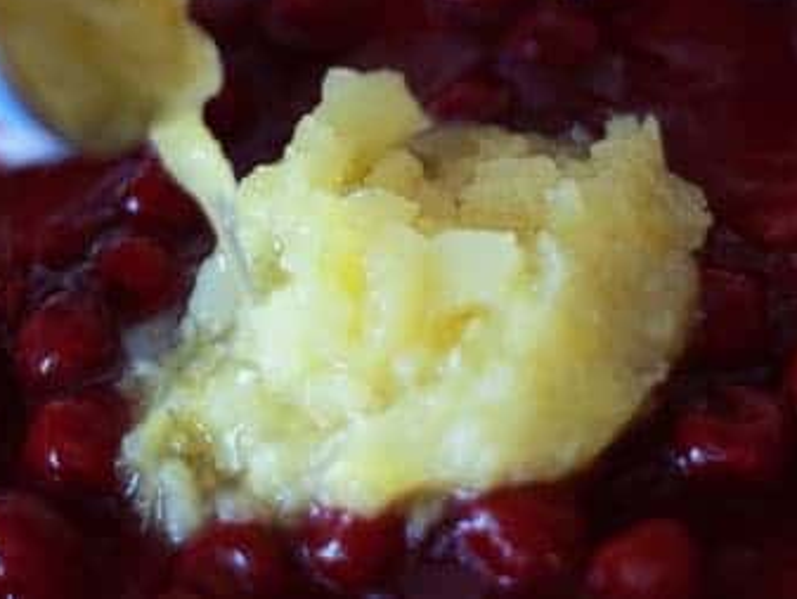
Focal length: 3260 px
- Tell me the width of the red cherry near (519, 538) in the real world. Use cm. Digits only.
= 1.9
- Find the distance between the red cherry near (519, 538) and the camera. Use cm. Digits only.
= 46.6
